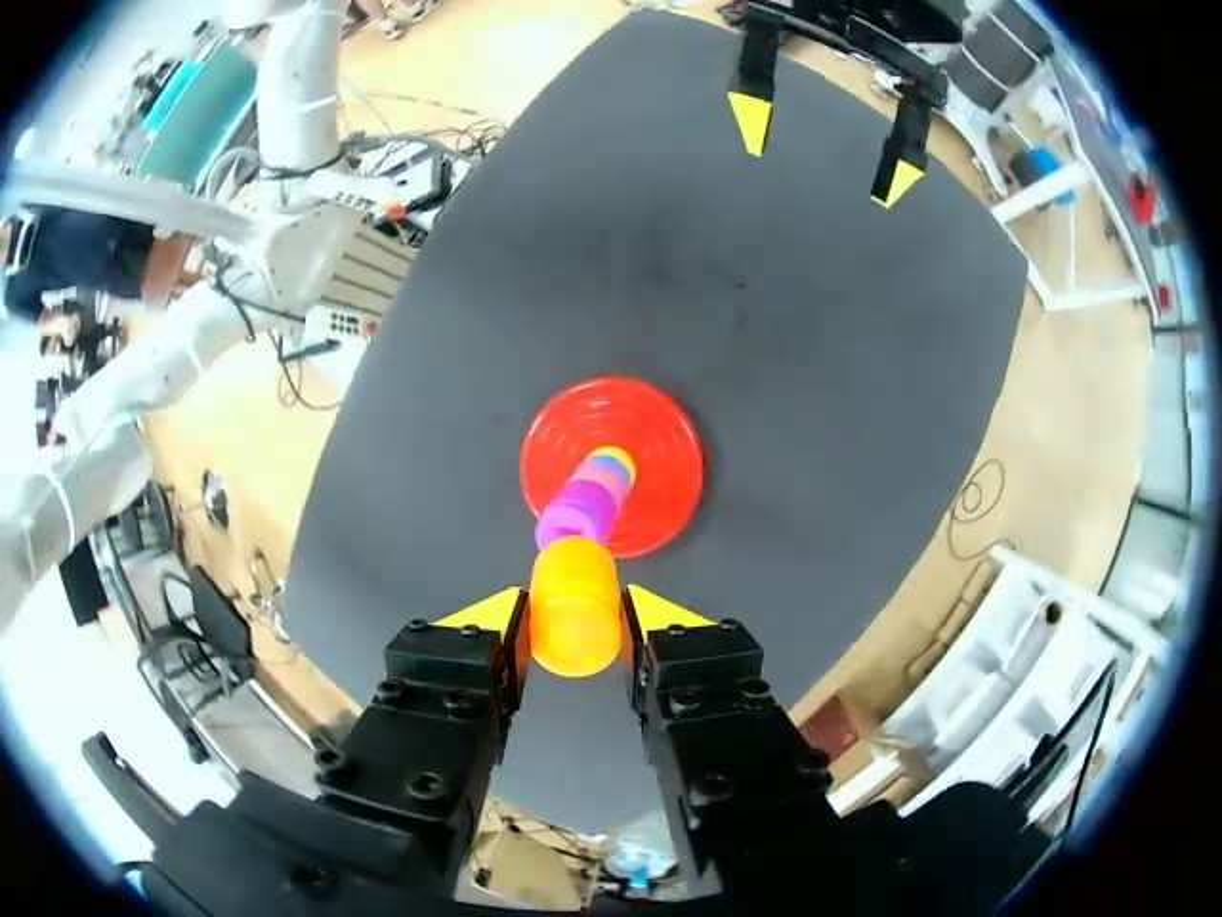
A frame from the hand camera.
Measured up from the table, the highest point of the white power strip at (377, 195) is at sixty millimetres.
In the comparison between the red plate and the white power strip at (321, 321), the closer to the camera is the red plate.
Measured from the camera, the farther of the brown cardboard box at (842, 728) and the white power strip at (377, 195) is the brown cardboard box.
